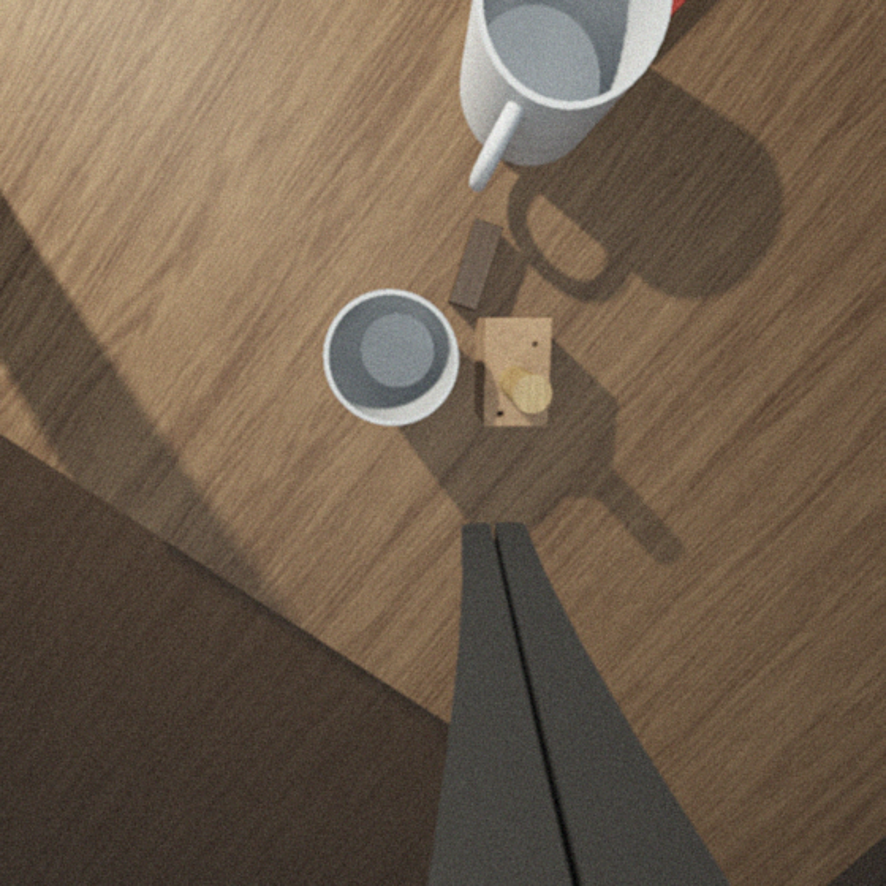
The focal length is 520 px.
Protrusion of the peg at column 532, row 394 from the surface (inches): 2.0in
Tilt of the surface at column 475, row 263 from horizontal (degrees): 0°
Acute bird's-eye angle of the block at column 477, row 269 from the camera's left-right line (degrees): 72°
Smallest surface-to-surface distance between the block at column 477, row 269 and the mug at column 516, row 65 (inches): 0.7in
